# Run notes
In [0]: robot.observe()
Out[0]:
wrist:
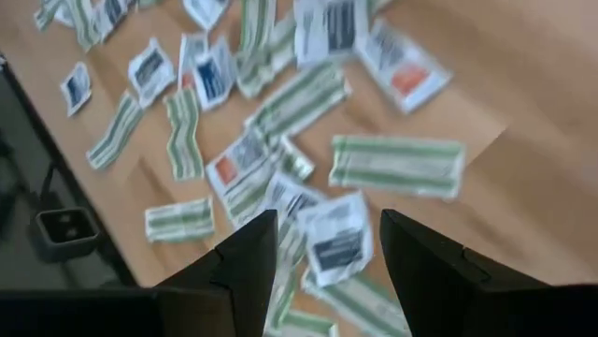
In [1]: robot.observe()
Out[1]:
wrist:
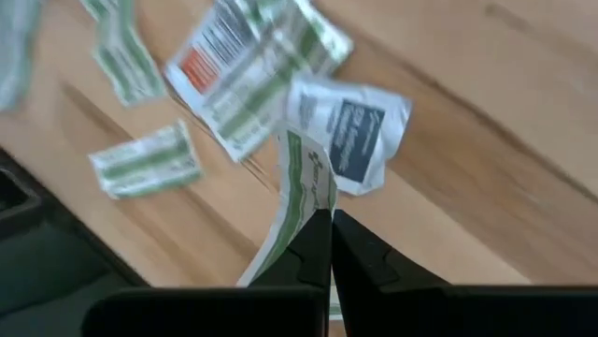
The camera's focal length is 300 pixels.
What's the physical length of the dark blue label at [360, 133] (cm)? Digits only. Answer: 3.5
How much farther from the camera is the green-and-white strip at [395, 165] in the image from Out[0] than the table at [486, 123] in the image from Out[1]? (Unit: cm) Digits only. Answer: 7.8
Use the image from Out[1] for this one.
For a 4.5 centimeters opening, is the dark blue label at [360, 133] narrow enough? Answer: yes
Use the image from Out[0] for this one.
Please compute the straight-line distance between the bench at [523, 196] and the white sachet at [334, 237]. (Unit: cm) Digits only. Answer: 11.7
